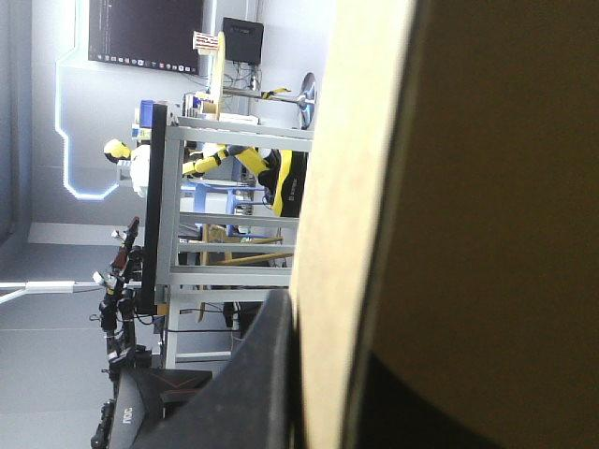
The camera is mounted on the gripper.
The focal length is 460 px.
The distance between the lens and point [249, 15] is 6.12m.
Out of point [31, 101] and point [158, 383], the one further from the camera is point [31, 101].
Of point [36, 27] and point [158, 257], the more distant from the viewpoint is point [36, 27].
The picture puts point [61, 199] at a depth of 6.19m.
